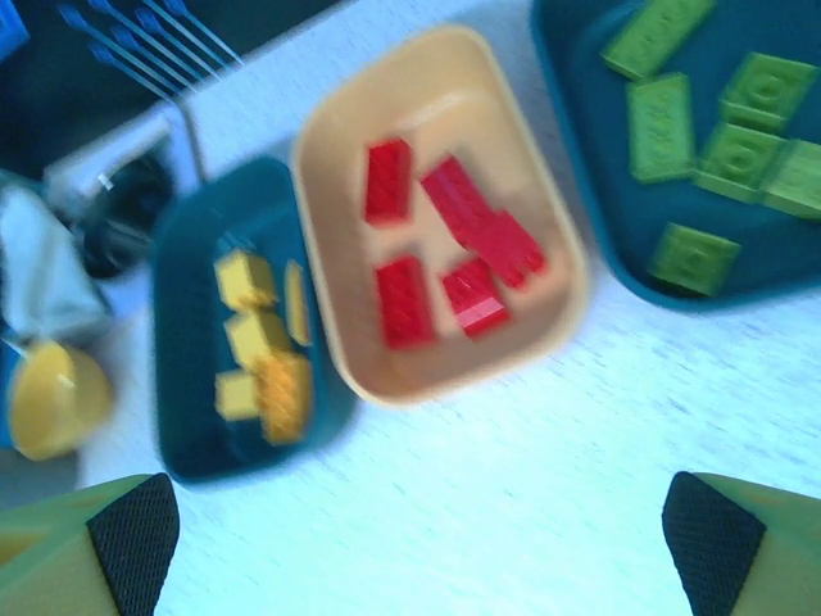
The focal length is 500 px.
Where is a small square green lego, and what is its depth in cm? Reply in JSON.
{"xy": [694, 259], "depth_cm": 27.6}
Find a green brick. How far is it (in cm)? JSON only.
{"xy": [734, 167], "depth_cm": 27.5}
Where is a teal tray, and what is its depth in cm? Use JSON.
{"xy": [246, 211], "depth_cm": 45.6}
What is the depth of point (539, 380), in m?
0.325
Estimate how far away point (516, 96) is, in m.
0.374
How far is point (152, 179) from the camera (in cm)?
54.1
